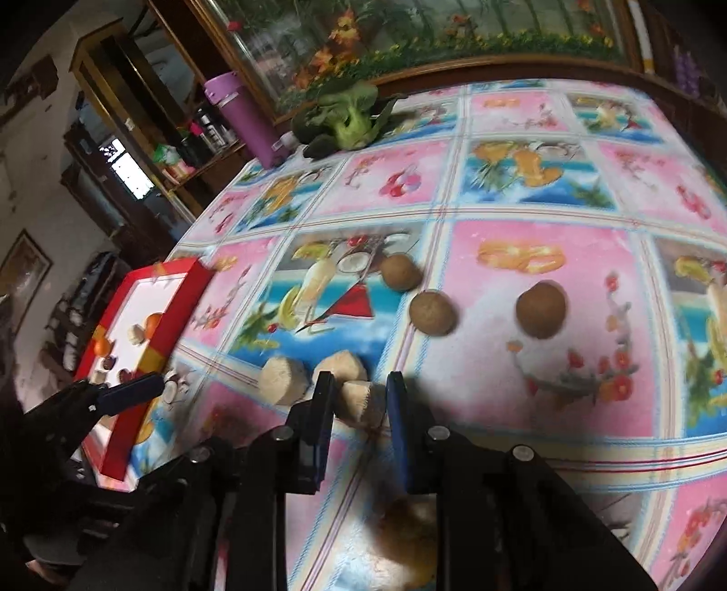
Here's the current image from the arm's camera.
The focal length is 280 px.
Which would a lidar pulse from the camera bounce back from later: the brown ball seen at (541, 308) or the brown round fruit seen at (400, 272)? the brown round fruit
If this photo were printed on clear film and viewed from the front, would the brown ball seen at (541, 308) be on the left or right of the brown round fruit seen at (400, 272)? right
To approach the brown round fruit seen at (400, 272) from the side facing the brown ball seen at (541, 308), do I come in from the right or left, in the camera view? right
